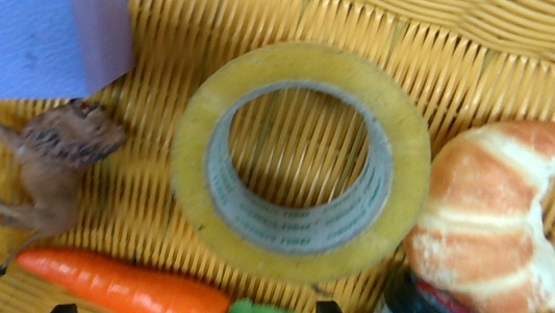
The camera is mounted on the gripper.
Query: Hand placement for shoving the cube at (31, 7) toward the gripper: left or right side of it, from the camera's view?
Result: Left
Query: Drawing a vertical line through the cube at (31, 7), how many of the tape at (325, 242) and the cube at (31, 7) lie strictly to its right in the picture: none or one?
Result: One
